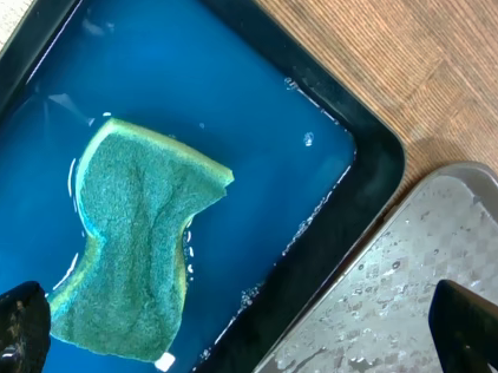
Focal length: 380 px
forward reach from the fingertips to the liquid seen at 204,83 ... 0.126 m
Cam-frame end effector up/down to face the liquid seen at 204,83 ... up
sideways move to the liquid seen at 204,83 ... left by 0.018 m
